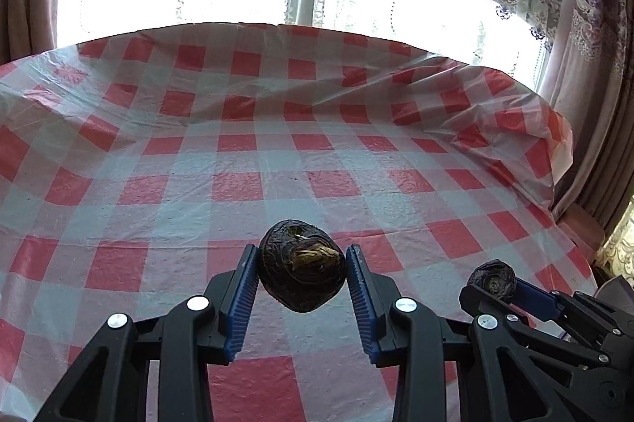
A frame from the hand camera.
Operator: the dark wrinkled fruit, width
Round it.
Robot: 4 centimeters.
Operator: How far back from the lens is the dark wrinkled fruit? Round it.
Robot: 10 centimeters.
